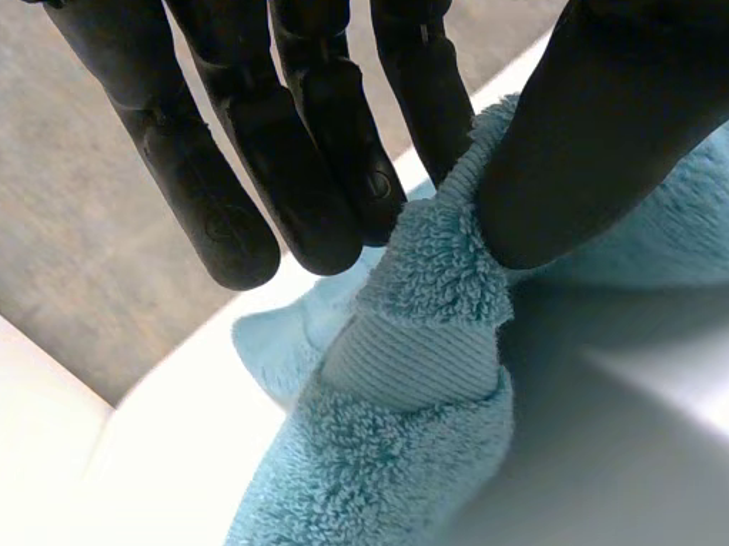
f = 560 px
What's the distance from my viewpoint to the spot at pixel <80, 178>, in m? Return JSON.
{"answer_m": 0.611}
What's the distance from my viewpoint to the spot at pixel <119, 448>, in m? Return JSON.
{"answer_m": 0.521}
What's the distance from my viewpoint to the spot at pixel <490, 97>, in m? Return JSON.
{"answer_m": 0.617}
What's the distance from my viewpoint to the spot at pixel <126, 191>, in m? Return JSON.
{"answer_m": 0.623}
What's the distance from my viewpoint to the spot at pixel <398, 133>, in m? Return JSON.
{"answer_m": 0.668}
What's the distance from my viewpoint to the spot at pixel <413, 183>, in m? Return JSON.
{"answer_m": 0.577}
